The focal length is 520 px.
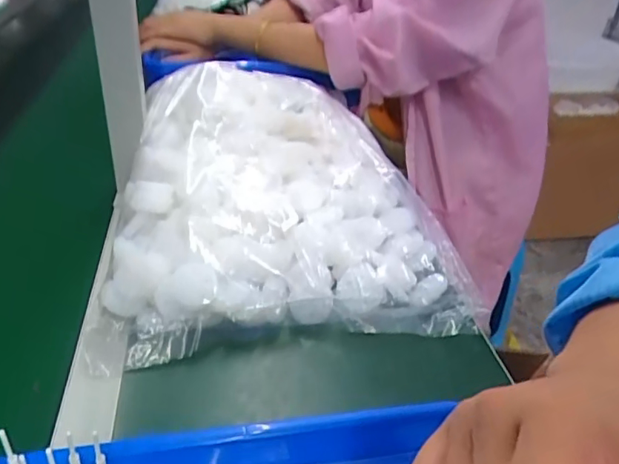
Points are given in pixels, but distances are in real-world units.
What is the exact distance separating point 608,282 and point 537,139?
2.236 feet

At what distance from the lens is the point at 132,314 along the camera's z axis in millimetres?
413

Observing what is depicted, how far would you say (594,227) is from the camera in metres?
2.036

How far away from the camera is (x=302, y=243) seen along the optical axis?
44.8 centimetres

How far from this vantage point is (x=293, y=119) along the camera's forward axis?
0.596m

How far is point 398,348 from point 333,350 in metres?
0.054

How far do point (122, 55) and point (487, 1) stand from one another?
0.586 meters

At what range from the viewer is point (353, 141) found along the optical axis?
57.8 centimetres

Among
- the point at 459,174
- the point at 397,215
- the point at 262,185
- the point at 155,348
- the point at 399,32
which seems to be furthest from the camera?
the point at 459,174

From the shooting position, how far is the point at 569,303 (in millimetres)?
350

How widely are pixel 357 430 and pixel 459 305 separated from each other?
16.5 cm

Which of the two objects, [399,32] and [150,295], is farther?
[399,32]

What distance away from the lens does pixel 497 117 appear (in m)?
0.922

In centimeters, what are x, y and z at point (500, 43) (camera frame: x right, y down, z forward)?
(29.8, -29.5, 83.8)

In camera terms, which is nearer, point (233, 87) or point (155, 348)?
point (155, 348)

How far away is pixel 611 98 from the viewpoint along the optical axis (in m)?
1.906

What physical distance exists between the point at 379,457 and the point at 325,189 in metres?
0.268

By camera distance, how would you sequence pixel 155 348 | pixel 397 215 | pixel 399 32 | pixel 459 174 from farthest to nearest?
pixel 459 174, pixel 399 32, pixel 397 215, pixel 155 348

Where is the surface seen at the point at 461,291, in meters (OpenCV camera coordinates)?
(0.131, 0.052, 0.462)

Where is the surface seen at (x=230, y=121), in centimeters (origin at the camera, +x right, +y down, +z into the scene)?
(-8.5, -11.8, 55.1)

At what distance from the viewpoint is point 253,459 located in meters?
0.323

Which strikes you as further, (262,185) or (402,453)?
(262,185)

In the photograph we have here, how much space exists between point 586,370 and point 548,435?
7.5cm
